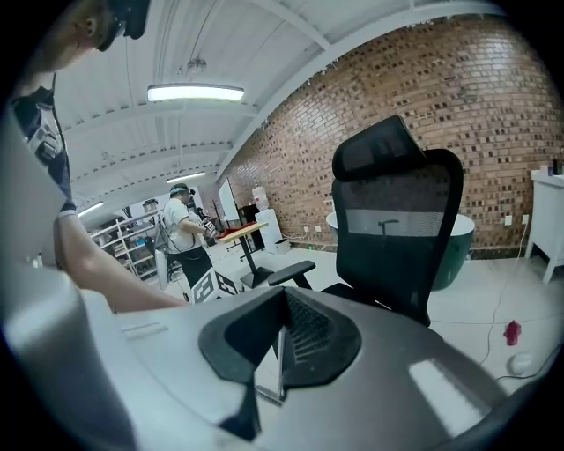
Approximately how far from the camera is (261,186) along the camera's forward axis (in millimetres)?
2672

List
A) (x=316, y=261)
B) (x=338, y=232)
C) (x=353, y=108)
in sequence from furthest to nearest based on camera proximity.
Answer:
1. (x=316, y=261)
2. (x=353, y=108)
3. (x=338, y=232)

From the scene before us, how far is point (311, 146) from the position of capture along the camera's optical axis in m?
1.577

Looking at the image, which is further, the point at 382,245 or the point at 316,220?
the point at 316,220

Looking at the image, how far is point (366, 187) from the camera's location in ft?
1.474

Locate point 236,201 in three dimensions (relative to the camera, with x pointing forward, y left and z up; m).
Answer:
(3.880, 1.492, 0.634)

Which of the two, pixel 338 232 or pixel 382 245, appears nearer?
pixel 382 245

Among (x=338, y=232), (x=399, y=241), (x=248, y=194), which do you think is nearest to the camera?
(x=399, y=241)

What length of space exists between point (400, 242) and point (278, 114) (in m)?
2.254

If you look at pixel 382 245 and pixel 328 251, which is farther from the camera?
pixel 328 251

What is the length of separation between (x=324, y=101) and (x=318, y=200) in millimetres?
1253

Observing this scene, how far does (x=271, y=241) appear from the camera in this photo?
242.7 centimetres

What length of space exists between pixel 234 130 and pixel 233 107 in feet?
3.080

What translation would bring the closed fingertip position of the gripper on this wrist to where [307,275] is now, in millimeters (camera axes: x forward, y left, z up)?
(1448, -278, -598)

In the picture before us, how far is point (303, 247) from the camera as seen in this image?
2360 mm

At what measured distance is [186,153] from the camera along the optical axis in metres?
2.501

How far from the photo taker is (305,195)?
194.0cm

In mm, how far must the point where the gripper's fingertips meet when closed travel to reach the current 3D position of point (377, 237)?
463

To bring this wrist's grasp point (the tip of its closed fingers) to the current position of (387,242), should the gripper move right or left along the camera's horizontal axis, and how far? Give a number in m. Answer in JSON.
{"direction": "right", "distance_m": 0.352}

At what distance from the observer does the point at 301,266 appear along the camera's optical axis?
613 millimetres

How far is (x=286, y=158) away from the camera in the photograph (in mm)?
1948

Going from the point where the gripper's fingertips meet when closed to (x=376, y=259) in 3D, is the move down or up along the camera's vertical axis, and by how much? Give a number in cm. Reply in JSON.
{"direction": "down", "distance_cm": 8.5}

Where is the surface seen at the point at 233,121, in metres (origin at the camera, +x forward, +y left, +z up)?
(2.247, 1.082, 2.076)

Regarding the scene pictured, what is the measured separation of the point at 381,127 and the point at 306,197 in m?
1.651

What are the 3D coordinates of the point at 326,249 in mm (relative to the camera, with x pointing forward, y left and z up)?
(1973, -623, -424)

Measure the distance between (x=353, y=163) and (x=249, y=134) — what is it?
2665mm

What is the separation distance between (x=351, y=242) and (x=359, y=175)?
0.281 meters
